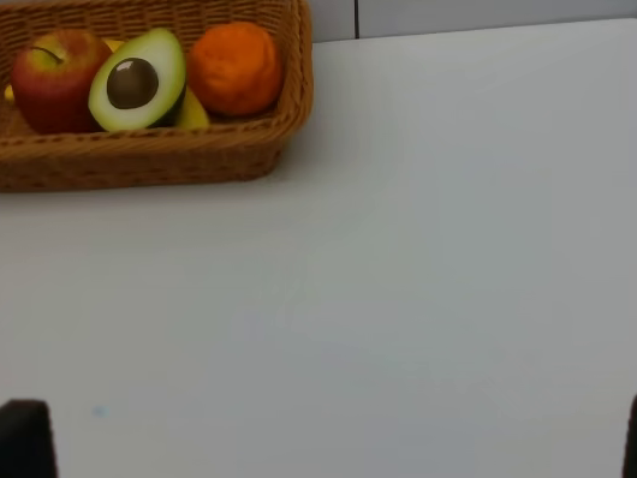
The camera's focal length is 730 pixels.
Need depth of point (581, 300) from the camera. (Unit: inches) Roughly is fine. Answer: Roughly 19 inches from the viewpoint.
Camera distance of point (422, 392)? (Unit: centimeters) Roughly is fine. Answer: 43 centimeters or so.
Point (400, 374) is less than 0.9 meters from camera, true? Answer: Yes.
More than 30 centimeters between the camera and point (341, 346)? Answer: Yes.
